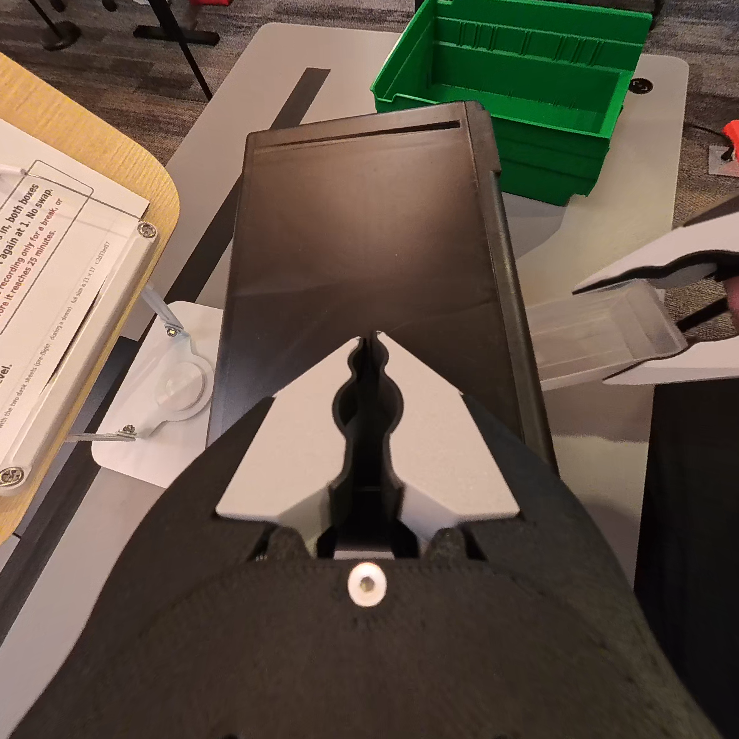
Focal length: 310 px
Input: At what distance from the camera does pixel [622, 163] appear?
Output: 43.4 cm.
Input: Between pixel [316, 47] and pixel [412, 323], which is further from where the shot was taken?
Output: Pixel [316, 47].
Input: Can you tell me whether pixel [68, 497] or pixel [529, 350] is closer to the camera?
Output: Pixel [529, 350].
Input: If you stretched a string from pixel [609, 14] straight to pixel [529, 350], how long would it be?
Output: 53.7 cm.
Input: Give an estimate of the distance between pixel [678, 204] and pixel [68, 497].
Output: 189.3 cm.
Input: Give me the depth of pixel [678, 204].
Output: 117.5 cm.
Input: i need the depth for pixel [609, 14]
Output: 38.4 cm.
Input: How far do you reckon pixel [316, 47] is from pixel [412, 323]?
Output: 72.9 cm.
